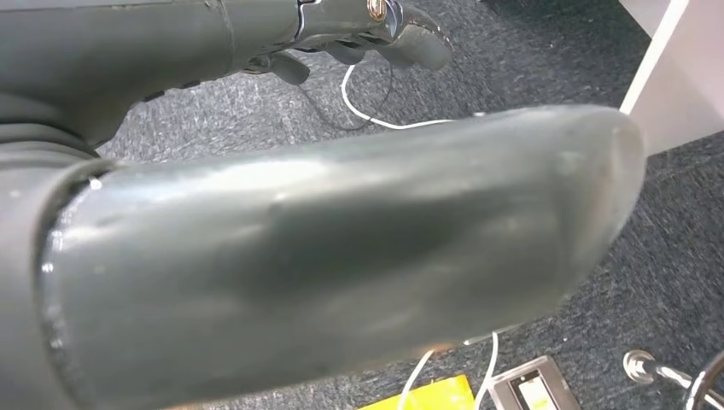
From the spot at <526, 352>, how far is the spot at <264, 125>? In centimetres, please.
around 66.5 centimeters
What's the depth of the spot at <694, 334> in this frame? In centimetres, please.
around 52.5 centimeters
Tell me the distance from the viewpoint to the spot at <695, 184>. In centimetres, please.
around 60.0 centimeters
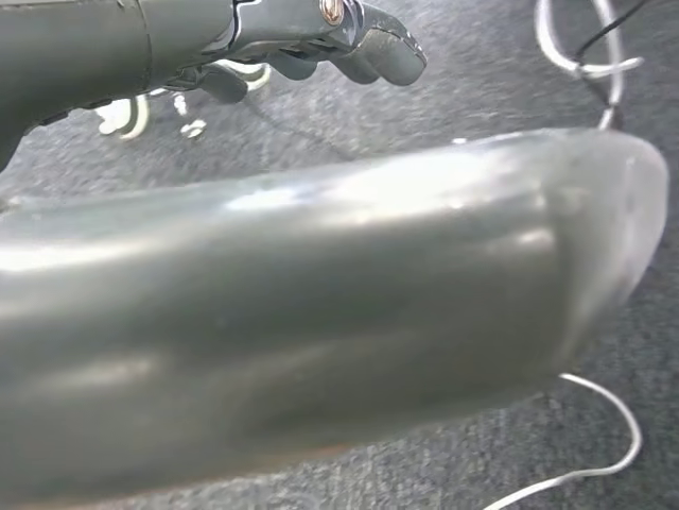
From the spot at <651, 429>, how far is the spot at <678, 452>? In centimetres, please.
around 3.3 centimeters
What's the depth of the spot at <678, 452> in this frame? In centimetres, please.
around 57.3 centimeters
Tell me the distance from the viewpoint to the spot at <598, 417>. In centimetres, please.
around 59.8 centimeters
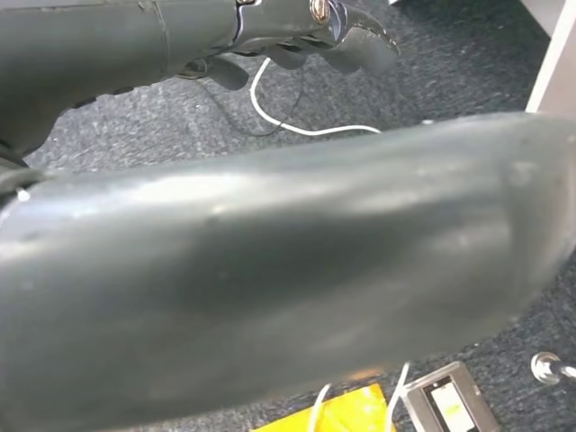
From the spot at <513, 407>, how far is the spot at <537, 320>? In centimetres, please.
around 13.1 centimeters
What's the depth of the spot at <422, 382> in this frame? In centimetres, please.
around 56.2 centimeters
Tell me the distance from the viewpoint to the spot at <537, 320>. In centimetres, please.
around 56.9 centimeters
